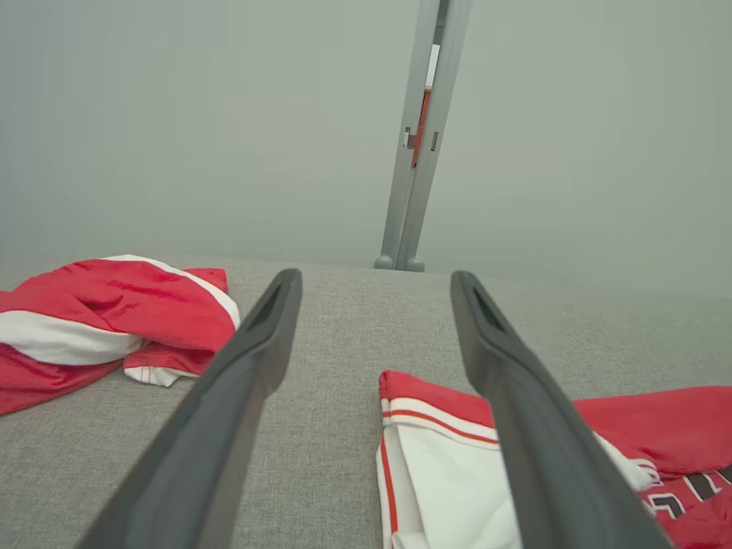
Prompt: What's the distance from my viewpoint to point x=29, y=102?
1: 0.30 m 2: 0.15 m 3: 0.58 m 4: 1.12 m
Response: 3

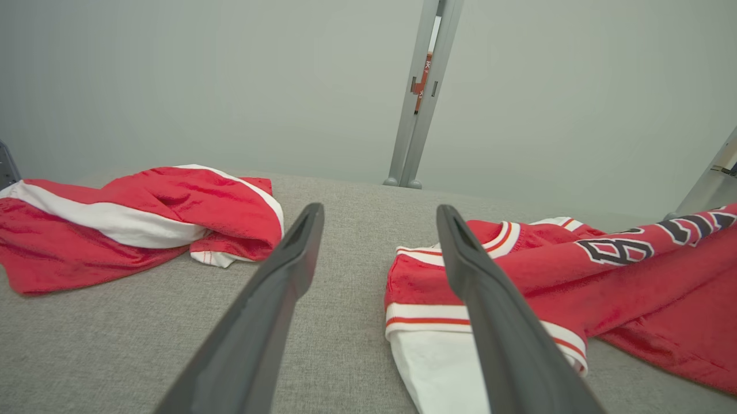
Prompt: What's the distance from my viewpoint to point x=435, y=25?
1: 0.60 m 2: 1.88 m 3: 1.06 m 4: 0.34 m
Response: 1

